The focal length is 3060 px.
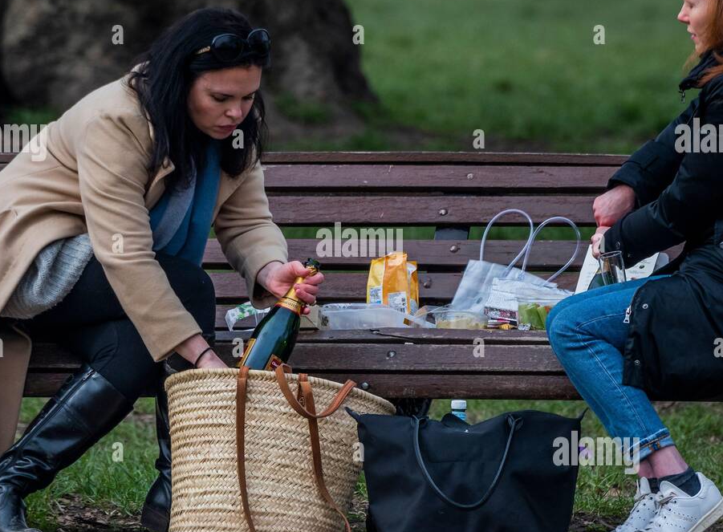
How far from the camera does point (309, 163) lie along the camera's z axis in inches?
419

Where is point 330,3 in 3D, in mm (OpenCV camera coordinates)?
(-200, -1673, 19540)

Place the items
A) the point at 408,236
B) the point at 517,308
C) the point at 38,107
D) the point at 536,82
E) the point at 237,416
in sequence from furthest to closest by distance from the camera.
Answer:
the point at 536,82 > the point at 38,107 > the point at 408,236 > the point at 517,308 > the point at 237,416

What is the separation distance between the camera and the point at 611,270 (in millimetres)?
8727

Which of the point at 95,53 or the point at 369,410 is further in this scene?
the point at 95,53

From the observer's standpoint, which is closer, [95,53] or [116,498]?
[116,498]

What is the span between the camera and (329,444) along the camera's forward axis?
25.9 feet

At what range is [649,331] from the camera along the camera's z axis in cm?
780

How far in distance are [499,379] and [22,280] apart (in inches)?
51.2

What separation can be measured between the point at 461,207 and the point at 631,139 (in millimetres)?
9902

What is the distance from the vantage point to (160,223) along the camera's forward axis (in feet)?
27.4

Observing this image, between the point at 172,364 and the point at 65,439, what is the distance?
1.38 ft

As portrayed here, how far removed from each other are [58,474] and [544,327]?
6.49 ft

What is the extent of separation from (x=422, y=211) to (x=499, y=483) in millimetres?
2771

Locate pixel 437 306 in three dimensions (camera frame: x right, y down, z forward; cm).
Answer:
(25, 13, 994)

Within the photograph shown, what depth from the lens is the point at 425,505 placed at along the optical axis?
25.0ft

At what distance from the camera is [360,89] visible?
66.4ft

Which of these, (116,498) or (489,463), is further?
(116,498)

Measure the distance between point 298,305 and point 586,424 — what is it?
423 cm

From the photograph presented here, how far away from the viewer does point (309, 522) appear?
7.85 meters

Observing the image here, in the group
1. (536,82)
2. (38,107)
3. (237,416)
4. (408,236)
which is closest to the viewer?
(237,416)

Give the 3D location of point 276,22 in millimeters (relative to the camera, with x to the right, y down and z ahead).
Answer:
(-519, -1489, 18711)

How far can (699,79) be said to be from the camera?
7937 millimetres
